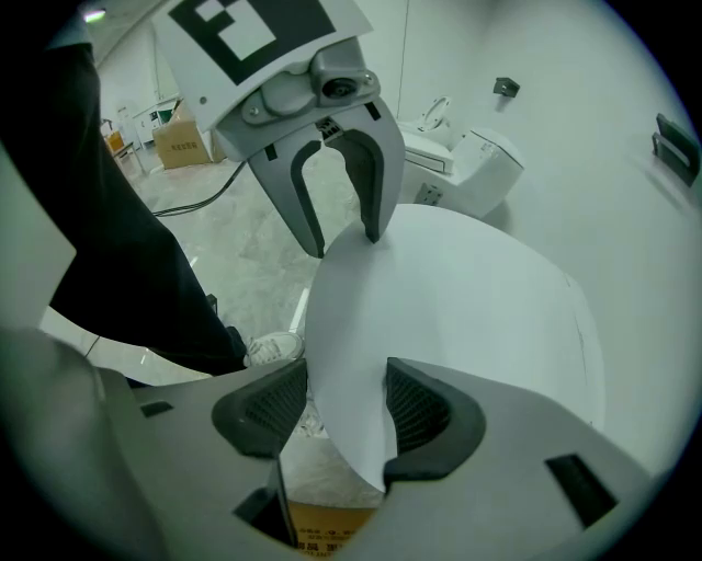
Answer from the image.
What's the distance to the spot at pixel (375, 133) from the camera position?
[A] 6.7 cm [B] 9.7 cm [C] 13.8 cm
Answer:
[B]
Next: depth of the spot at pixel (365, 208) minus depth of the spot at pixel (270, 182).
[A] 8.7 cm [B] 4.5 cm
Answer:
[B]
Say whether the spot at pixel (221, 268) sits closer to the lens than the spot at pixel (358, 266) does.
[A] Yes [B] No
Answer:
[B]
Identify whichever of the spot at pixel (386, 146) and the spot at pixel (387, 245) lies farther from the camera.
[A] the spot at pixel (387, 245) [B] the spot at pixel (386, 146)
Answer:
[A]
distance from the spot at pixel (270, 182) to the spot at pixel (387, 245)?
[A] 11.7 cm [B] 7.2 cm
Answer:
[A]
